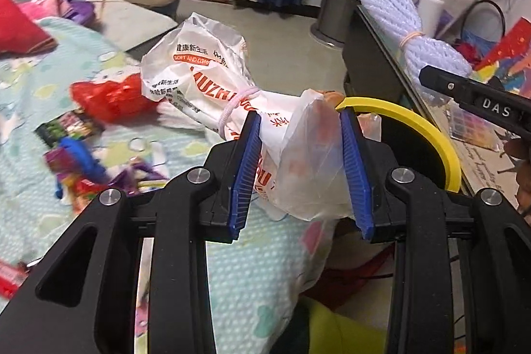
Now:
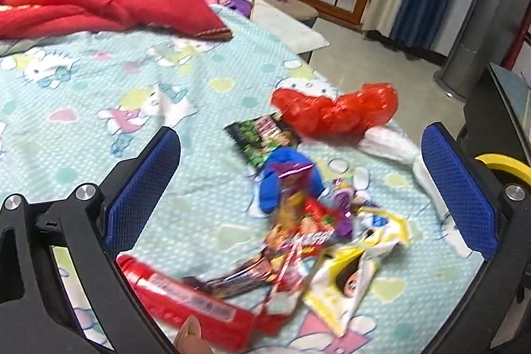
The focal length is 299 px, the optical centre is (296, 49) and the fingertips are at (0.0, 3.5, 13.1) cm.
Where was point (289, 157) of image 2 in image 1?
[62, 144]
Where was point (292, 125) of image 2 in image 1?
[92, 116]
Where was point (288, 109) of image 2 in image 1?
[83, 101]
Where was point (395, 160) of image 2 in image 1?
[192, 129]
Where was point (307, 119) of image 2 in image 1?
[98, 106]
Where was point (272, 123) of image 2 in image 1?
[75, 117]
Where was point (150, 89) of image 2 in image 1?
out of view
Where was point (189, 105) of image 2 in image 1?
[17, 118]
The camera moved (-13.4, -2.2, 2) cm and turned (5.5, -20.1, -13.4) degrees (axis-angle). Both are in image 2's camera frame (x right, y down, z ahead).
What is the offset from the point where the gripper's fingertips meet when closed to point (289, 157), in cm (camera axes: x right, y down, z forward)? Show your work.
Same point in image 1: (62, 144)
Lens distortion: too large to triangulate
Depth by eye ≈ 22.3 cm
Right of the camera ≈ -0.6 cm
Down from the camera ≈ 8.4 cm
Offset = (right, down, depth) - fingertips = (-0.6, 8.4, 22.3) - (0.0, 3.5, 13.1) = (-0.6, 4.9, 9.2) cm
Between the fingers? no
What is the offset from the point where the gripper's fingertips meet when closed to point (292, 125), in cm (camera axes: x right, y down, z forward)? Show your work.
Same point in image 1: (92, 116)
Lens distortion: too large to triangulate
Depth by eye ≈ 31.3 cm
Right of the camera ≈ -0.4 cm
Down from the camera ≈ 8.2 cm
Offset = (right, down, depth) - fingertips = (-0.4, 8.2, 31.3) - (0.0, 3.5, 13.1) = (-0.4, 4.7, 18.2) cm
Between the fingers? no
